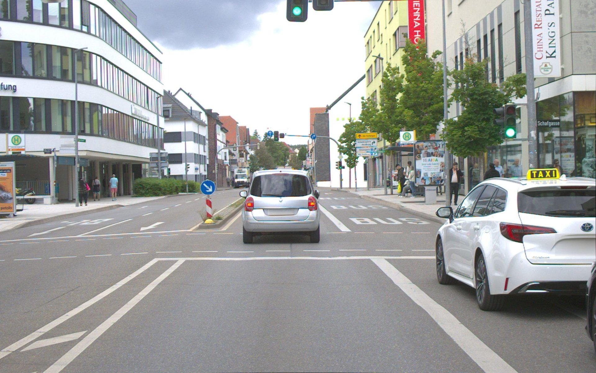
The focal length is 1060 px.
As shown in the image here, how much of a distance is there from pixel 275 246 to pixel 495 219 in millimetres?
10629

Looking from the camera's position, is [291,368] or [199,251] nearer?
[291,368]

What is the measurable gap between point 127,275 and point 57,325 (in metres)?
5.35

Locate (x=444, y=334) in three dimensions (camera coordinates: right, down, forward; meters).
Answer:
(1.38, 1.41, 9.91)

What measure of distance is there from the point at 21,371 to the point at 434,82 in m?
38.2

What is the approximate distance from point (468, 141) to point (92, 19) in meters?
49.9

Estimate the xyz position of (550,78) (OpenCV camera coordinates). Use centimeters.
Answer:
(765, -310, 3194)

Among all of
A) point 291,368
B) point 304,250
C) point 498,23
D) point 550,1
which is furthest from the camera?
point 498,23

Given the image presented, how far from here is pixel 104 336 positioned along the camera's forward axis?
9.84 meters

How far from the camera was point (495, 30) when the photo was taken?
44.5 metres

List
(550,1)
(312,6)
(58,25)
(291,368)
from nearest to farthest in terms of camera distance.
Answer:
(291,368), (312,6), (550,1), (58,25)

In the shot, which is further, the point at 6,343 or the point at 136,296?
the point at 136,296

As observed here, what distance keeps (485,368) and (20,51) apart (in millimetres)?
71874

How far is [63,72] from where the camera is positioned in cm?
7376

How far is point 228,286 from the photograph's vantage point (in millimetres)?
14226

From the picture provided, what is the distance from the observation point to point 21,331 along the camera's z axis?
1023cm

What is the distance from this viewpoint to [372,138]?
3118 inches

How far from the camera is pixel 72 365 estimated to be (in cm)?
833

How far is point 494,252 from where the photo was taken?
11202 mm

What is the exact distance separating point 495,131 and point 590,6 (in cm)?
451

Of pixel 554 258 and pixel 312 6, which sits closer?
pixel 554 258

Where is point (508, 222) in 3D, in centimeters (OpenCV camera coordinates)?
(222, 41, 1111)

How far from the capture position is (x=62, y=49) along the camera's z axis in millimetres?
74109
